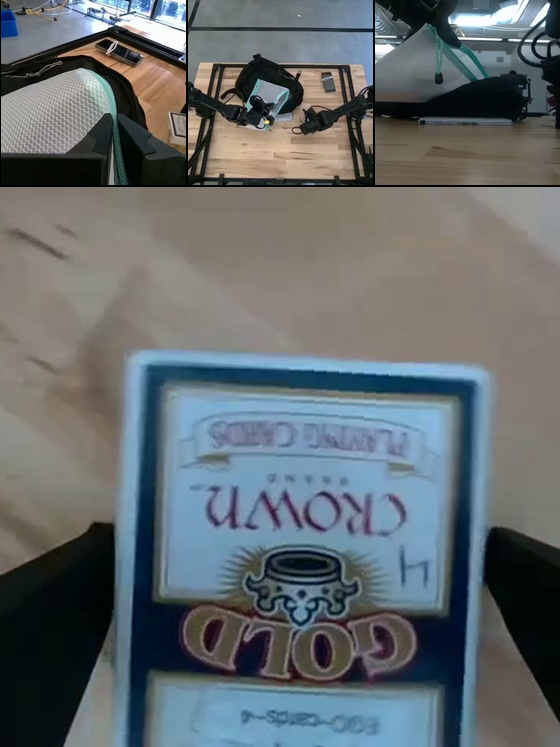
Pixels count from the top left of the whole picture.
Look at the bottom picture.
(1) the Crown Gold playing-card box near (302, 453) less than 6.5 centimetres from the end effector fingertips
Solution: Yes
